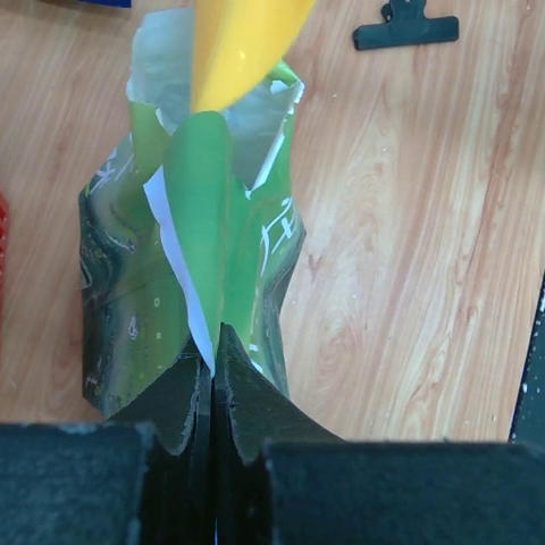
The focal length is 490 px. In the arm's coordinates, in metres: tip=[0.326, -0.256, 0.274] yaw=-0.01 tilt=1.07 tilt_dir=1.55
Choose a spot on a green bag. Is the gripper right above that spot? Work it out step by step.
Green bag: at (193, 232)
Going straight down, the gripper lands at: (213, 334)
Gap right in the image ≈ -0.006 m
Gap up in the image ≈ 0.024 m
Image right, in the arm's axes = (cos(yaw), sin(yaw)) = (cos(-0.01), sin(-0.01)) = (1.000, -0.010)
Image up, in the arm's axes = (-sin(yaw), cos(yaw)) = (0.010, 1.000)
Move = gap right · image right + gap up · image up = -0.006 · (1.000, -0.010) + 0.024 · (0.010, 1.000) = (-0.006, 0.024) m
Target = tip + move = (0.326, -0.256) + (-0.006, 0.024) = (0.320, -0.232) m
Length of the move = √((-0.006)² + 0.024²) = 0.025 m
Lined up (within 0.02 m)? 0.025 ≥ 0.02, so no
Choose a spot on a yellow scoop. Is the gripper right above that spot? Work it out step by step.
Yellow scoop: at (246, 28)
Going straight down, the gripper lands at: (213, 334)
Gap right in the image ≈ 0.009 m
Gap up in the image ≈ 0.103 m
Image right, in the arm's axes = (cos(yaw), sin(yaw)) = (cos(-0.01), sin(-0.01)) = (1.000, -0.010)
Image up, in the arm's axes = (-sin(yaw), cos(yaw)) = (0.010, 1.000)
Move = gap right · image right + gap up · image up = 0.009 · (1.000, -0.010) + 0.103 · (0.010, 1.000) = (0.010, 0.103) m
Target = tip + move = (0.326, -0.256) + (0.010, 0.103) = (0.336, -0.153) m
Length of the move = √(0.010² + 0.103²) = 0.103 m
Lined up (within 0.02 m)? 0.103 ≥ 0.02, so no
